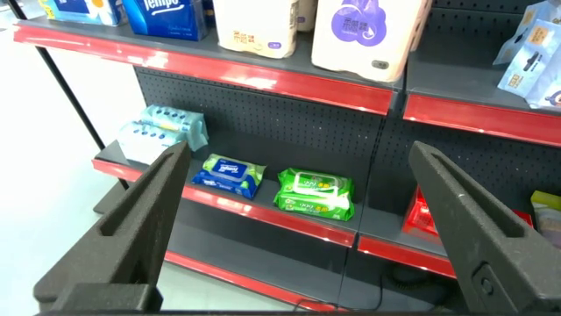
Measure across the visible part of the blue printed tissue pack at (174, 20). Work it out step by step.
Physical span ≈ 15.2 cm
Endpoints: (129, 20), (204, 20)
Apparent span = 204 - 129 = 75 px
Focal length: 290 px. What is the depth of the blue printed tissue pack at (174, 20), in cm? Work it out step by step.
Depth = focal length * physical span / apparent span = 290 * 15.2 / 75 = 58.8 cm
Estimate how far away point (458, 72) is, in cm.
48.3
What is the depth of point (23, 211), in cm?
118.0
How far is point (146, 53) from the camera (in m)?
0.54
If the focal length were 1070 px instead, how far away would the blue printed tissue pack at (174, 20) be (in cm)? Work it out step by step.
Depth = focal length * physical span / apparent span = 1070 * 15.2 / 75 = 216.9 cm
